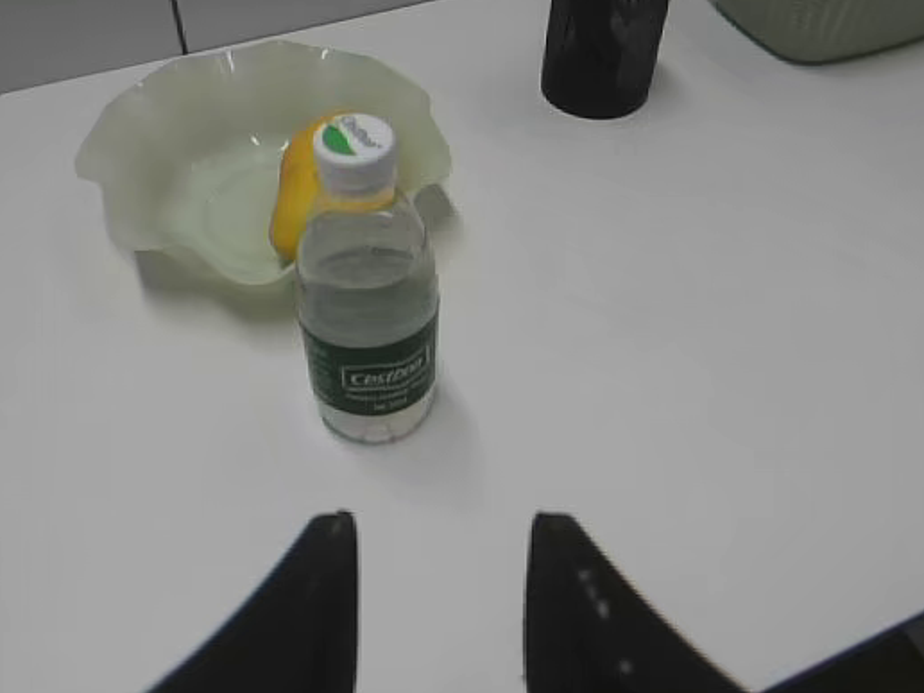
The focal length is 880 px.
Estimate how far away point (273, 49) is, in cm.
57.7
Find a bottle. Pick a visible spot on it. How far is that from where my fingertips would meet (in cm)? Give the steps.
Where the fingertips would meet: at (437, 575), depth ≈ 12.0 cm
Bottle: at (367, 271), depth ≈ 35.3 cm
Forward = object depth − fingertip depth = 35.3 − 12.0 = 23.3 cm
Right of the fingertips ≈ -2.4 cm
Down from the fingertips ≈ -6.1 cm
Straight-line distance = √(forward² + right² + down²) = √(23.3² + (-2.4)² + (-6.1)²) = 24.2 cm
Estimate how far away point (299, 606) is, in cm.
9.1
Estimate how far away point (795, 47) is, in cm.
66.0
